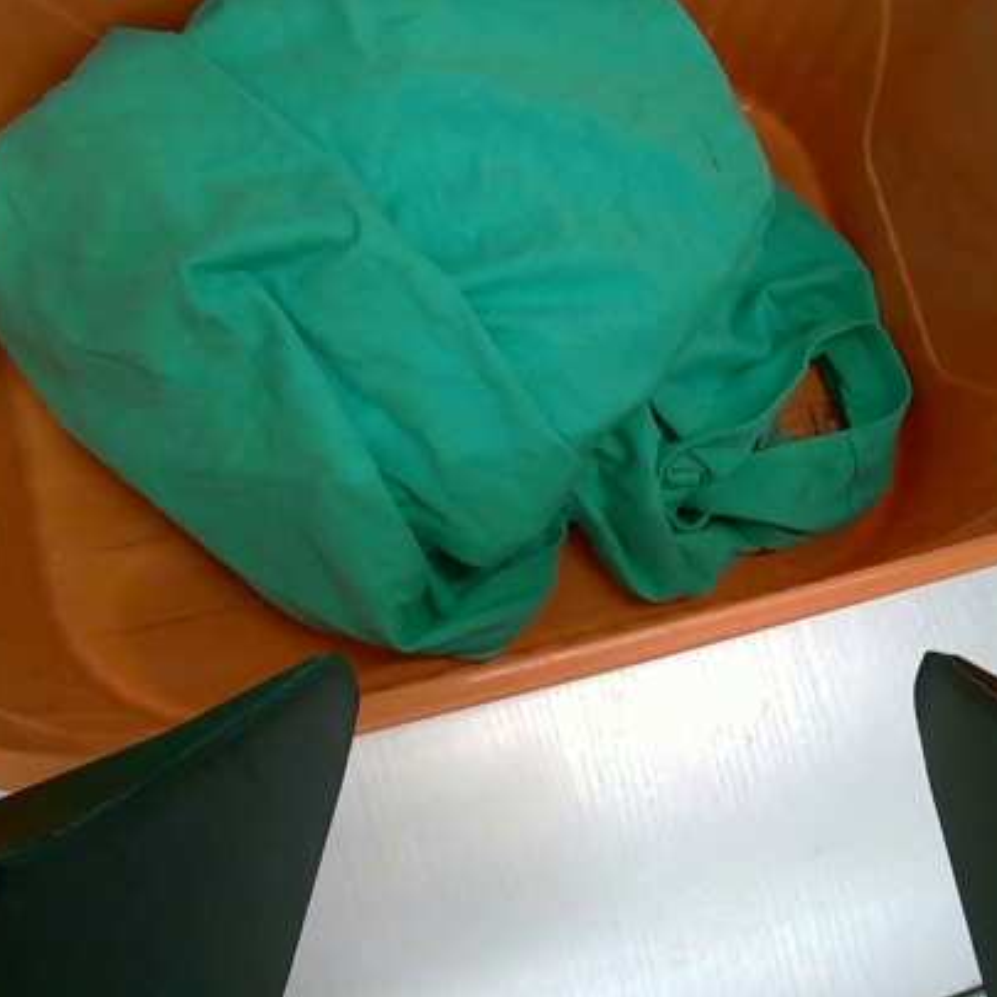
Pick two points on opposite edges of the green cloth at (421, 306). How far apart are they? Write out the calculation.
True size: about 27.7 cm
Edges: (88, 444), (764, 165)
Size in the image = sqrt((764 - 88)^2 + (444 - 165)^2) = 731 px
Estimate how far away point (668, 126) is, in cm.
37.1
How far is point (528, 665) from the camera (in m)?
0.243
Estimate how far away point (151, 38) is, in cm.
32.4
